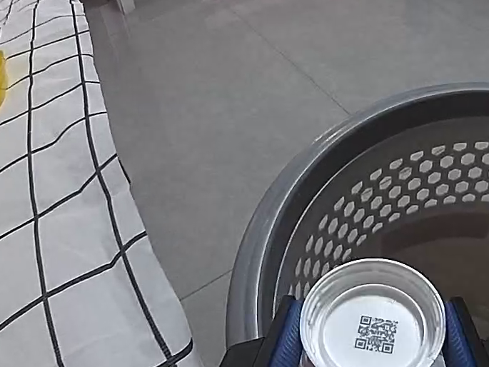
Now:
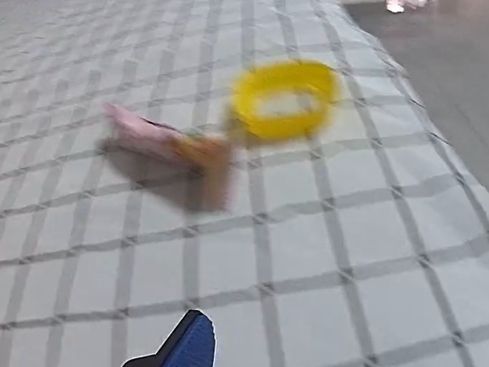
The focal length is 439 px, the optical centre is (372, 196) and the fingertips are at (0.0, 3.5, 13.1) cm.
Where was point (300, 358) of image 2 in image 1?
out of view
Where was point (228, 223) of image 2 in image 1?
out of view
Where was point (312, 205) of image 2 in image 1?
out of view
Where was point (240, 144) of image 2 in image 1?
out of view
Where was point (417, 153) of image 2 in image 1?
[61, 105]
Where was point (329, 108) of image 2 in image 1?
[2, 93]
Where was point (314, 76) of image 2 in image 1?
out of view
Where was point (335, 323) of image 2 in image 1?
out of view
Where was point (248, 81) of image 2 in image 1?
out of view
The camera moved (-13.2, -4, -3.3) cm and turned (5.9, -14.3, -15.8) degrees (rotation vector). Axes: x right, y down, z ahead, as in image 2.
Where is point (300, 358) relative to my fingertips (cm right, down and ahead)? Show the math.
Same point in image 1: out of view, so can't triangulate
Depth by eye ~ 17.7 cm
Right of the camera ~ -3.1 cm
Down from the camera ~ 6.9 cm
Offset = (right, down, depth) - fingertips = (-3.1, 6.9, 17.7) - (0.0, 3.5, 13.1) = (-3.1, 3.4, 4.6) cm
If I closed now, would that point be between the fingertips? no
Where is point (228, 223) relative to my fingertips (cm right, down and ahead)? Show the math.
Same point in image 1: out of view, so can't triangulate
Depth by eye ~ 23.1 cm
Right of the camera ~ -7.9 cm
Down from the camera ~ 1.4 cm
Offset = (right, down, depth) - fingertips = (-7.9, 1.4, 23.1) - (0.0, 3.5, 13.1) = (-7.9, -2.1, 10.0) cm
If I closed now, would that point be between the fingertips? no
